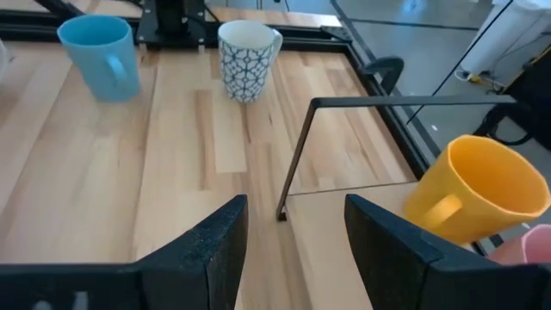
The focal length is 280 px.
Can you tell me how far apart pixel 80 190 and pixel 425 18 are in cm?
372.8

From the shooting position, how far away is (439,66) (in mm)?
2457

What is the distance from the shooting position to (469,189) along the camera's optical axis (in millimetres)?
228

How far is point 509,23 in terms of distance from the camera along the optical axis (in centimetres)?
205.6

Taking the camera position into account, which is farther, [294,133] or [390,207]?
[294,133]

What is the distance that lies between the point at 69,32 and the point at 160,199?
0.873 feet

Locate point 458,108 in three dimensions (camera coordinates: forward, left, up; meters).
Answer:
(2.098, -1.404, 0.365)

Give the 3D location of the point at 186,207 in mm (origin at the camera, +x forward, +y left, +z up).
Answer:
(335, 107, -61)

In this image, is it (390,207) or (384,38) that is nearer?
(390,207)

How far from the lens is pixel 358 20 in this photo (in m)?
2.798

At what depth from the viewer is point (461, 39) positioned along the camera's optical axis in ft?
9.502

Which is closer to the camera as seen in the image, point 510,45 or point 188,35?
point 188,35

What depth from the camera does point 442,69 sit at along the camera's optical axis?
7.978 ft

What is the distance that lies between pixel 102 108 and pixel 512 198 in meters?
0.522

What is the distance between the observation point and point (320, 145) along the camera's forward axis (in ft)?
1.422

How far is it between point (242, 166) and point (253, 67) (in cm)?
14.9

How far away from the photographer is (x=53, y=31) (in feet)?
1.615

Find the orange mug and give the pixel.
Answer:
(473,189)
